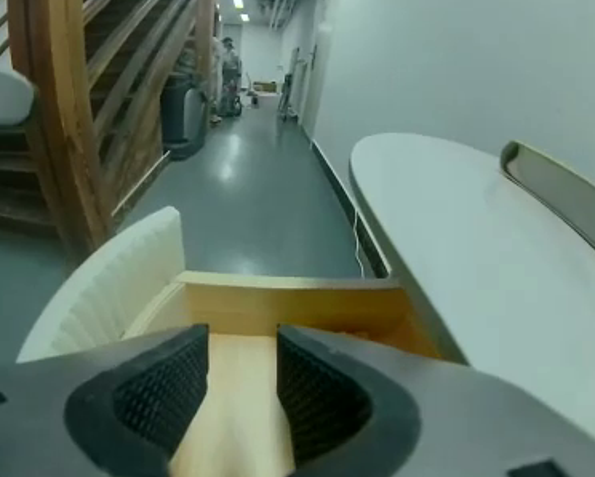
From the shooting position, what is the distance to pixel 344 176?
164.2 centimetres

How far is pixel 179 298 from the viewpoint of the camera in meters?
0.215

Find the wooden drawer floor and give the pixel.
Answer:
(231, 445)

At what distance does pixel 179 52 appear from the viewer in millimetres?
1401

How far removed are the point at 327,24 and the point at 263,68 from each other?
231.4 centimetres

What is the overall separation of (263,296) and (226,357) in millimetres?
92

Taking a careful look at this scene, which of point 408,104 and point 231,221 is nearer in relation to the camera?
point 408,104

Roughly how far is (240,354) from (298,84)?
3826 millimetres

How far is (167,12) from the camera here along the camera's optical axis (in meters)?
0.894

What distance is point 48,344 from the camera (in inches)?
3.14

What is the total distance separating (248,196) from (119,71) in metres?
1.032

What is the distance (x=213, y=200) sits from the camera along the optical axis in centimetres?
140.5

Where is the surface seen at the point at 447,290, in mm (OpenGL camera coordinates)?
(55, -19, -85)

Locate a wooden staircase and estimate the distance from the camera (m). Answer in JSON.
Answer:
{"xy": [75, 77], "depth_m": 0.382}

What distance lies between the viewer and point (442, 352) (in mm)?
73

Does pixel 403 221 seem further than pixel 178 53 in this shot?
No

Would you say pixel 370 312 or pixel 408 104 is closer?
pixel 370 312

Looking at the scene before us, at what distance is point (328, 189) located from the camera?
5.964ft

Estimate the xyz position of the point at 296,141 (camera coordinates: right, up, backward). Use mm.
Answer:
(17, 1099, -2642)
